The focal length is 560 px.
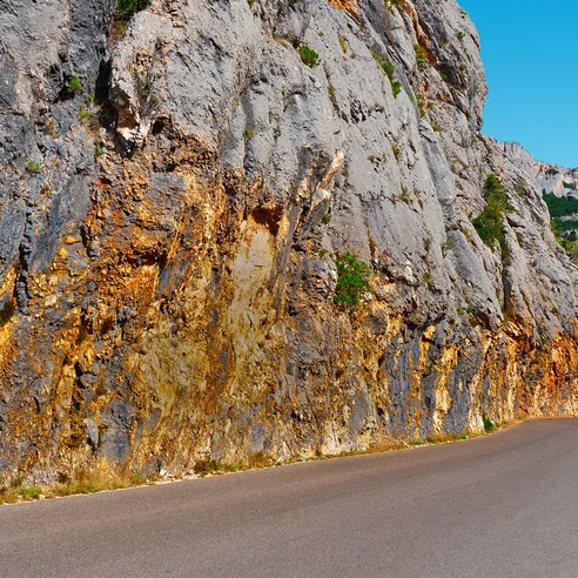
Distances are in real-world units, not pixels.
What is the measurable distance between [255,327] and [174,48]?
6.06 m

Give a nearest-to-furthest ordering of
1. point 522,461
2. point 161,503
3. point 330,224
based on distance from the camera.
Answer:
1. point 161,503
2. point 522,461
3. point 330,224

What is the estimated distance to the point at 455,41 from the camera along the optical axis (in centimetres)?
3433

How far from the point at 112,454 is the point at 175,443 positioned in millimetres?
1331

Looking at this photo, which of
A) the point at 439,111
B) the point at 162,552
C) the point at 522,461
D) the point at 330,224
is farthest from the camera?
the point at 439,111

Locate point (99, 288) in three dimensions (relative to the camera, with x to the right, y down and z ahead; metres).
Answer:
(-3.27, -0.01, 9.61)

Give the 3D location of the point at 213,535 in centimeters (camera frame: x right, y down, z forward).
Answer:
(-84, 275, 614)

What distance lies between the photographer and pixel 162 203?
10.4 m

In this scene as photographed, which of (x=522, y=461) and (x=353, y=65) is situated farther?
(x=353, y=65)

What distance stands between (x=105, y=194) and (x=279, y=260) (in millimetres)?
5099

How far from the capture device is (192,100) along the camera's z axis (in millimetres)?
10998

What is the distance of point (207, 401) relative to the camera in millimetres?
11214

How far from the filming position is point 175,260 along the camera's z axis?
10.8 metres

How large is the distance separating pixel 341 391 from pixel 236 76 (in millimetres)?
8305

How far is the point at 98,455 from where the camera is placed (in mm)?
9112

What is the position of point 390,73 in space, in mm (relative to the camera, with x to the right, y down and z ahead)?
(4288, -9075, 23558)

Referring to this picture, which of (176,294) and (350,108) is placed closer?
(176,294)

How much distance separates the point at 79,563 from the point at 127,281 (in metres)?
5.67

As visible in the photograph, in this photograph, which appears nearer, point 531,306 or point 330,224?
point 330,224

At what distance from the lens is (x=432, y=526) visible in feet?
22.9

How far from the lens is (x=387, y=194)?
19400mm

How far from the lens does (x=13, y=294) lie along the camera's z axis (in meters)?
8.53

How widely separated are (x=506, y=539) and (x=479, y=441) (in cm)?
1429
